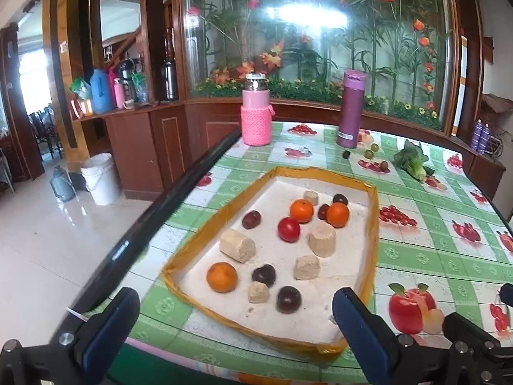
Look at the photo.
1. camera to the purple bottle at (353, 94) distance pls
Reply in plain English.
485mm, roughly.
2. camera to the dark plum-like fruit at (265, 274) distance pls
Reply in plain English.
238mm, roughly.
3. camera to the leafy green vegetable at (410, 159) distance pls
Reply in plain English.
447mm, roughly.
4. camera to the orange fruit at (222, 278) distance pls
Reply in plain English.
227mm, roughly.
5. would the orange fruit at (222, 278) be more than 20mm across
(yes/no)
yes
